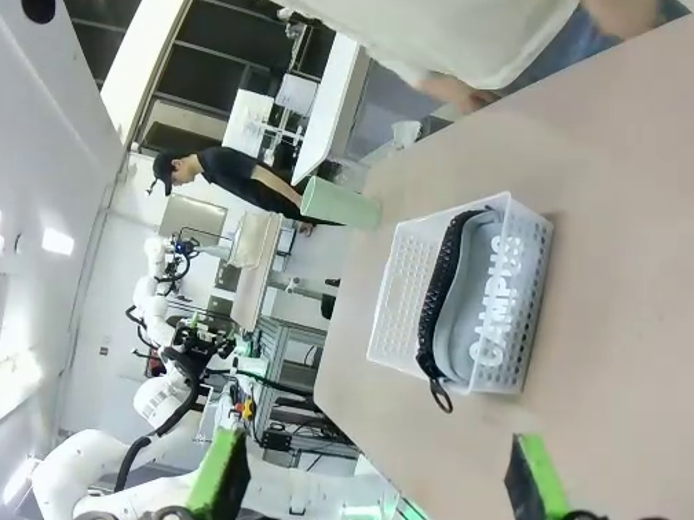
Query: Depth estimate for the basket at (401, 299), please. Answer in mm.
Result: Roughly 749 mm.
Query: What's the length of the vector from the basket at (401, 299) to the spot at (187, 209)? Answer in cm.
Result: My estimate is 462.4 cm.
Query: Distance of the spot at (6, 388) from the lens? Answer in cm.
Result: Estimated at 307.4 cm.
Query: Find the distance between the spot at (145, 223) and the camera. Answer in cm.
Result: That's 497.2 cm.
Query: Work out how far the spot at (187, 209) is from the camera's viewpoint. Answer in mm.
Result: 4994 mm from the camera.
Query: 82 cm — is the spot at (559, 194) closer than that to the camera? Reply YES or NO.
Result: YES
